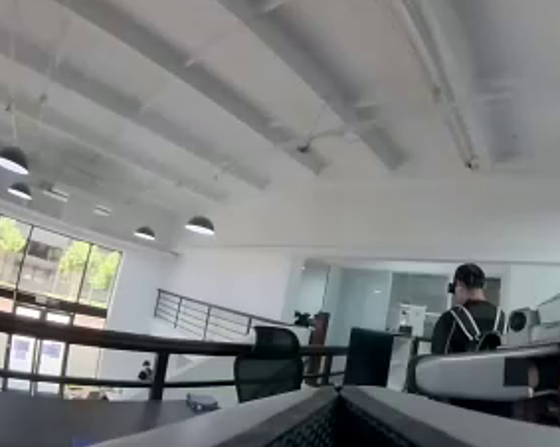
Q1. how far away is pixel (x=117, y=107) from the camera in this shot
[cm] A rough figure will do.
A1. 436 cm

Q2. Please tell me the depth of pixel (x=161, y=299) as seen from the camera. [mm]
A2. 7982 mm

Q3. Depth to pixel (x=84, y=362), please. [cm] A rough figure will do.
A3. 720 cm

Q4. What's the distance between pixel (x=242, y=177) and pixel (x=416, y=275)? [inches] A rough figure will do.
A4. 151 in

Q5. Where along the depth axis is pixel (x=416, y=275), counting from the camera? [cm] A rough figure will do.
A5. 516 cm

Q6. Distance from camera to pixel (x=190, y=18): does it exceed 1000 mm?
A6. yes

